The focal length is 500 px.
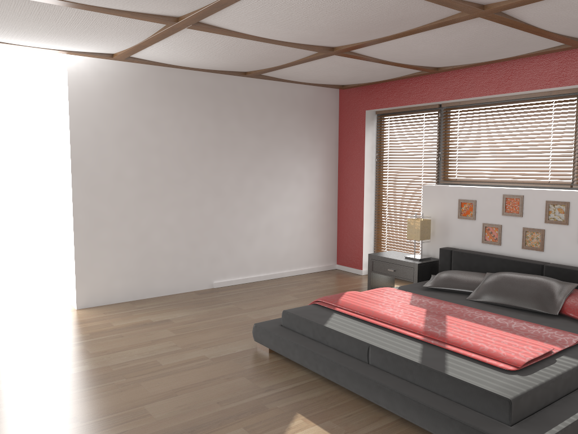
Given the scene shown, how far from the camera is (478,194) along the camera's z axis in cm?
498

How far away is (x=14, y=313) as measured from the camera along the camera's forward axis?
15.5ft

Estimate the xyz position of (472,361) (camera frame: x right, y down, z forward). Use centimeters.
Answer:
(103, 81, 282)

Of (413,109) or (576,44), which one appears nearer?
(576,44)

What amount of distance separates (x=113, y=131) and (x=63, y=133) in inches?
18.6

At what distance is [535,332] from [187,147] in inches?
149

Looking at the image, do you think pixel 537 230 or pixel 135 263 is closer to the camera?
pixel 537 230

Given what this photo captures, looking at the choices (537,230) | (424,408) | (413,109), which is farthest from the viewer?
(413,109)

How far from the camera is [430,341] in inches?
121

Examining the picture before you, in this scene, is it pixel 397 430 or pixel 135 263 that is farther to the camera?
pixel 135 263

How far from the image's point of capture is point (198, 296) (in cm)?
537

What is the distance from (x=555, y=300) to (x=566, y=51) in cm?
219

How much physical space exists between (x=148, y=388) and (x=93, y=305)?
212cm

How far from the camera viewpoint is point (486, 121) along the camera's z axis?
5180 mm

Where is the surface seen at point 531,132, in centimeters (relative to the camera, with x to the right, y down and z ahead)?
(236, -82, 486)

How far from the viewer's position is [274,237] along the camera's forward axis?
623 cm

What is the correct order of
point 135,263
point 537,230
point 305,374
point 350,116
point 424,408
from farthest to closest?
point 350,116 > point 135,263 > point 537,230 > point 305,374 > point 424,408

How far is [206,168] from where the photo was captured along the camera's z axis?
220 inches

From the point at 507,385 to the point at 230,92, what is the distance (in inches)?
168

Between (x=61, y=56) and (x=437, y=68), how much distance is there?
369 centimetres

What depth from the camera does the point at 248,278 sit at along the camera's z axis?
19.8ft

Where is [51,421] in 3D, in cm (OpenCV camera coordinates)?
(-131, 112, 275)

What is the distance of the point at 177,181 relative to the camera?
5402 millimetres
